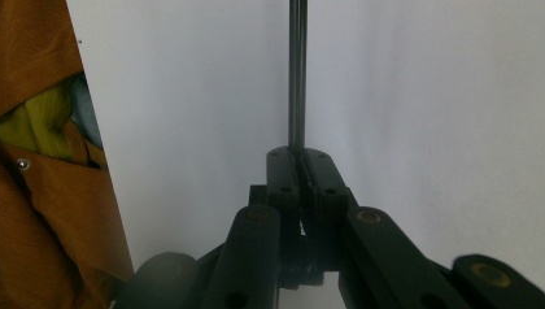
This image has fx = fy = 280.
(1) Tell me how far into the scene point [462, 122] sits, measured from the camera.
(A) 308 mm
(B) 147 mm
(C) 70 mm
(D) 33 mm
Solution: (B)
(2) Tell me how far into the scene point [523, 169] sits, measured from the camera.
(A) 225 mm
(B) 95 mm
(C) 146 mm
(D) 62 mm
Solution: (C)
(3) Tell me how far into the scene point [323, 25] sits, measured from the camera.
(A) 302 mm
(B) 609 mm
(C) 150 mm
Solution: (C)
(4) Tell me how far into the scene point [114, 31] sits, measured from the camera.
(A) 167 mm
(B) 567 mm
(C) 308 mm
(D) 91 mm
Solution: (A)
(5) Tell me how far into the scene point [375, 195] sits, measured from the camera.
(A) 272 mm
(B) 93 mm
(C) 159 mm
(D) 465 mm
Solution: (C)
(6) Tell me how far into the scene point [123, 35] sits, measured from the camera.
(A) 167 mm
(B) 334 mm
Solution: (A)
